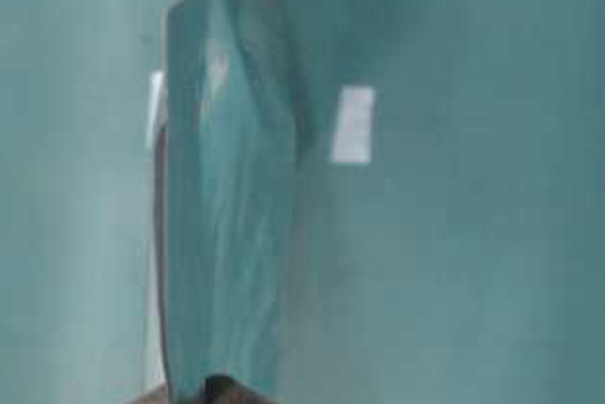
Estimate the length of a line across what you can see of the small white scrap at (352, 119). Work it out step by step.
Actual size: about 1.8 cm
Opposite edges: (350, 162), (355, 85)
Size in pixels = sqrt((355 - 350)^2 + (162 - 85)^2) = 77 px
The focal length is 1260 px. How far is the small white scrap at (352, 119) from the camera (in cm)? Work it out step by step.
Depth = focal length * actual size / size in pixels = 1260 * 1.8 / 77 = 29.5 cm
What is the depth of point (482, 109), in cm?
29.8
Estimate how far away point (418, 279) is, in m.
0.315
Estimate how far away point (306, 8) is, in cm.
28.5
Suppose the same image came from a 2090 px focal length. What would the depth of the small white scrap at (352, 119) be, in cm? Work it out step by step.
Depth = focal length * actual size / size in pixels = 2090 * 1.8 / 77 = 48.9 cm
